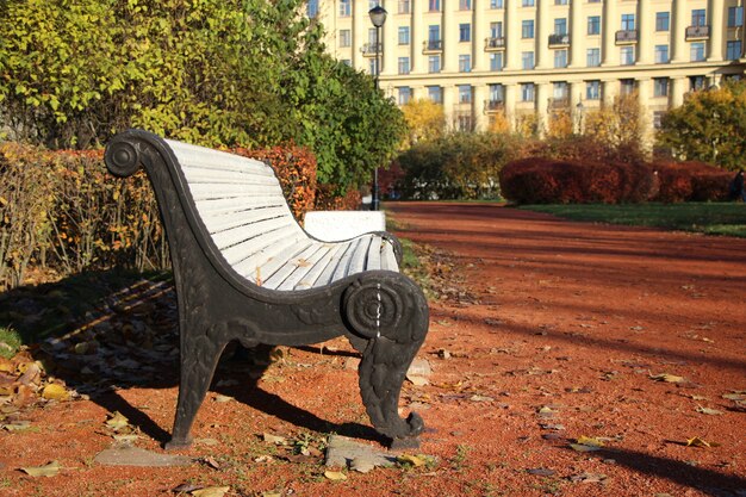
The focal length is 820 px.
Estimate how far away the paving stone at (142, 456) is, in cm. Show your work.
Edges: (95, 455), (191, 458)
True span ≈ 37.9 cm
Span in the image = √((191 − 95)² + (458 − 455)²) = 96 px
Depth = focal length × true span ÷ span in the image = 820 × 37.9 ÷ 96 = 323.7 cm
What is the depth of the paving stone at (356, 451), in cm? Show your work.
Edges: (326, 449), (396, 461)
True span ≈ 28.4 cm
Span in the image = √((396 − 326)² + (461 − 449)²) = 71 px
Depth = focal length × true span ÷ span in the image = 820 × 28.4 ÷ 71 = 328.0 cm
